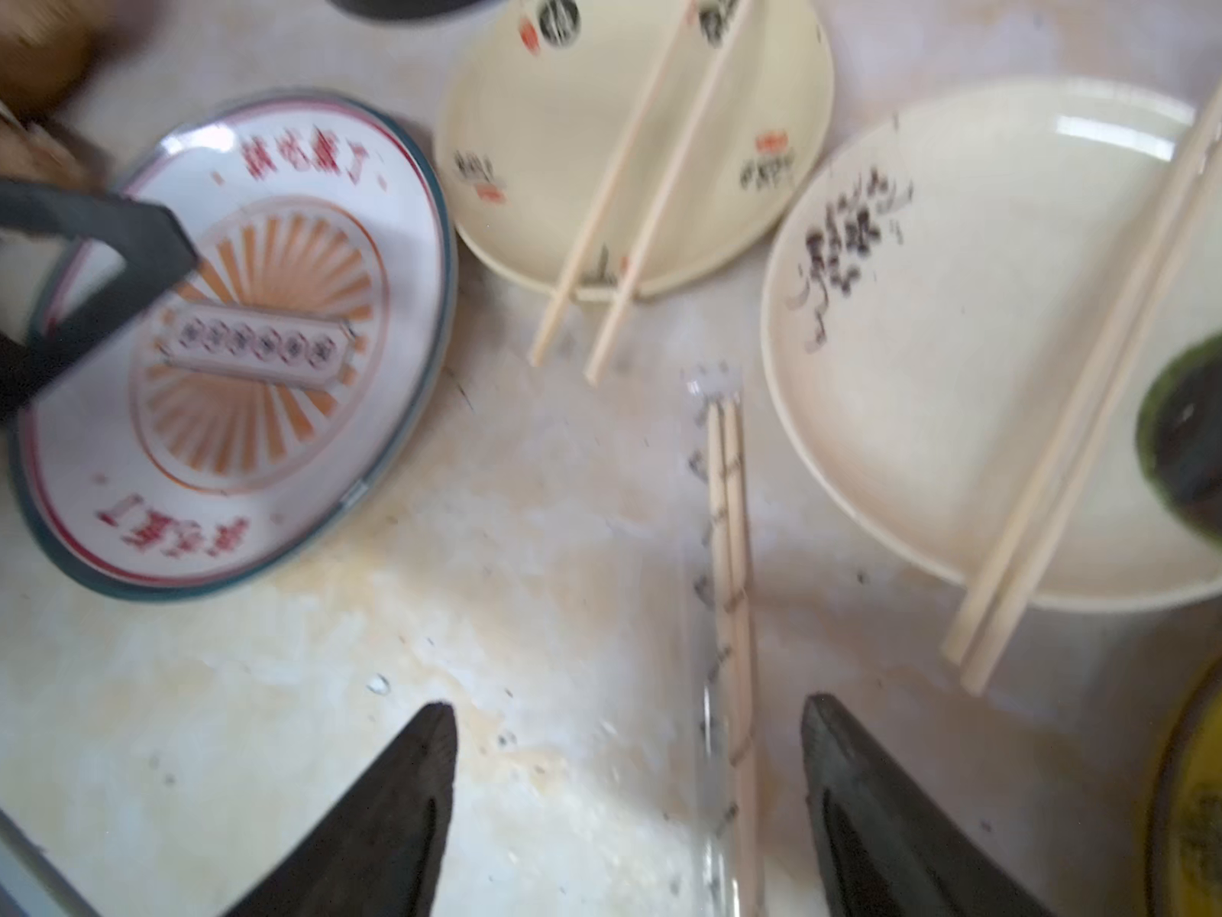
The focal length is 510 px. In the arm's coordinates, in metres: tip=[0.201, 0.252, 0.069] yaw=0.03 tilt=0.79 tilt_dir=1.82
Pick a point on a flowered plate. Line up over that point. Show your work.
Flowered plate: at (233, 418)
Going straight down, the gripper lands at: (672, 696)
Gap right in the picture ≈ -0.178 m
Gap up in the picture ≈ 0.093 m
Picture right, in the arm's axes = (cos(yaw), sin(yaw)) = (cos(0.03), sin(0.03)) = (1.000, 0.030)
Picture up, in the arm's axes = (-sin(yaw), cos(yaw)) = (-0.030, 1.000)
Move = gap right × picture right + gap up × picture up = -0.178 × (1.000, 0.030) + 0.093 × (-0.030, 1.000) = (-0.181, 0.088) m
Goal = tip + move = (0.201, 0.252) + (-0.181, 0.088) = (0.020, 0.340) m
Length of the move = √((-0.181)² + 0.088²) = 0.201 m
Lined up before the move (within 0.02 m)? 0.201 ≥ 0.02, so no
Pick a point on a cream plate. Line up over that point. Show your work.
Cream plate: at (926, 354)
Going straight down, the gripper lands at: (672, 696)
Gap right in the picture ≈ 0.085 m
Gap up in the picture ≈ 0.098 m
Picture right, in the arm's axes = (cos(yaw), sin(yaw)) = (cos(0.03), sin(0.03)) = (1.000, 0.030)
Picture up, in the arm's axes = (-sin(yaw), cos(yaw)) = (-0.030, 1.000)
Move = gap right × picture right + gap up × picture up = 0.085 × (1.000, 0.030) + 0.098 × (-0.030, 1.000) = (0.082, 0.101) m
Goal = tip + move = (0.201, 0.252) + (0.082, 0.101) = (0.283, 0.353) m
Length of the move = √(0.082² + 0.101²) = 0.130 m
Lined up before the move (within 0.02 m)? 0.130 ≥ 0.02, so no
